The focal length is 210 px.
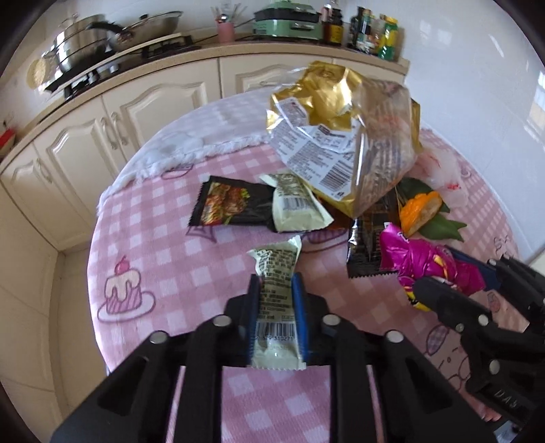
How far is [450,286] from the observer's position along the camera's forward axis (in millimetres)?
88

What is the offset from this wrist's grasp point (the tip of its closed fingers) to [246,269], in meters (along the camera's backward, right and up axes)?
(-0.004, -0.018, 0.008)

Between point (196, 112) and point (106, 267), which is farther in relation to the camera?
point (196, 112)

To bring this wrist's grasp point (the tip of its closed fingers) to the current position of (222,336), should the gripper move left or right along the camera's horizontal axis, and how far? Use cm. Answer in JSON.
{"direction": "left", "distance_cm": 2.0}

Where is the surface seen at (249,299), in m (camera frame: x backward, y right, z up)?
(-0.092, -0.012, -0.033)

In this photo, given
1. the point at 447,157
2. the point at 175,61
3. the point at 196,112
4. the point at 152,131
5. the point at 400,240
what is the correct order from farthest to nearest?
the point at 152,131 → the point at 175,61 → the point at 196,112 → the point at 447,157 → the point at 400,240

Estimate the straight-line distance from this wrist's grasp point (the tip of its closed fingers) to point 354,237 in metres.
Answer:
0.064

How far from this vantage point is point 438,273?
0.094 metres

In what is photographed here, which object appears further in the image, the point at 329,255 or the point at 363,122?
the point at 329,255

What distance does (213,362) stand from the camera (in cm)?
5.5

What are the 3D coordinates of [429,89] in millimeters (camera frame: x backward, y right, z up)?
(-561, 661, 593)

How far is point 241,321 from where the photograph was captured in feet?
0.260

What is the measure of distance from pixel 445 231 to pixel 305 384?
17.0cm

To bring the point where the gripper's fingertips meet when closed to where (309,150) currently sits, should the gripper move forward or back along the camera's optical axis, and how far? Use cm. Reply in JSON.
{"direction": "forward", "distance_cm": 3.0}

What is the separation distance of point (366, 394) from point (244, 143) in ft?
0.763

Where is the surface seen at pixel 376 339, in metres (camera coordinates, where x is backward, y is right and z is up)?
(-0.069, 0.041, -0.045)

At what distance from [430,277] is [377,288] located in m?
0.041

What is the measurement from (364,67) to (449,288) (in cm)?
89.0

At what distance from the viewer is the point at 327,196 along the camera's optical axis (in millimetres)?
141

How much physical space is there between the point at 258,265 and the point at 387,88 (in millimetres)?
151

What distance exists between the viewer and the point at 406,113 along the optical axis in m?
0.112

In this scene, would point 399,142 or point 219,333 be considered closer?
point 219,333

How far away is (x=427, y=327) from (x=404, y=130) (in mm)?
140

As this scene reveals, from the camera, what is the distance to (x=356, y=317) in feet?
0.382

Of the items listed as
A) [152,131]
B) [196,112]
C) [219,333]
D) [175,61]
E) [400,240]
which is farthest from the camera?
[152,131]

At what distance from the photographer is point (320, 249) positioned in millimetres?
146

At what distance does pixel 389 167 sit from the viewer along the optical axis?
120mm
